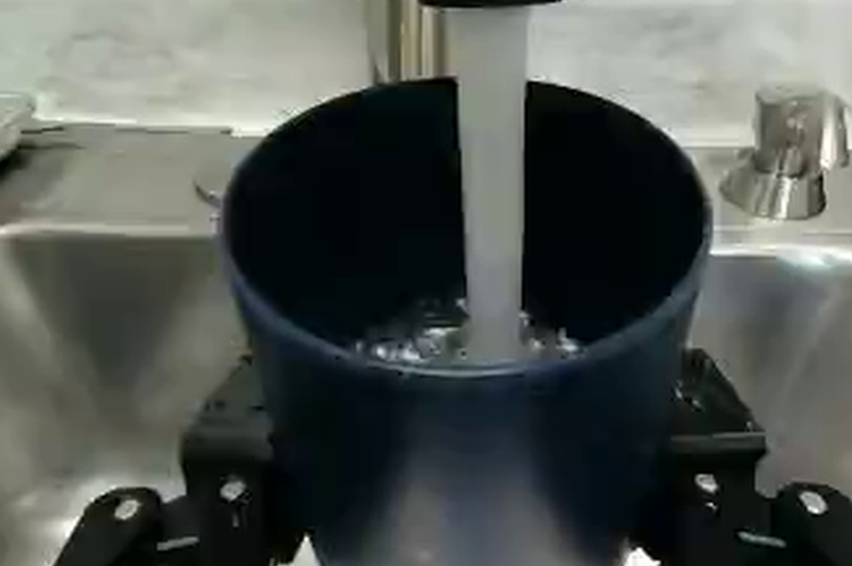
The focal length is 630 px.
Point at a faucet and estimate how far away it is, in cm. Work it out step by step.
Position in the image: (774, 179)
Edges: (768, 215), (817, 87)
Size in the image = sqrt((817 - 768)**2 + (215 - 87)**2) = 137 px
Actual size ~ 6.9 cm
Depth = focal length * actual size / size in the image = 630 * 6.9 / 137 = 31.7 cm
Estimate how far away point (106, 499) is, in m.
0.123
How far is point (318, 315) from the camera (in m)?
0.132
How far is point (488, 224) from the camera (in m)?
0.112
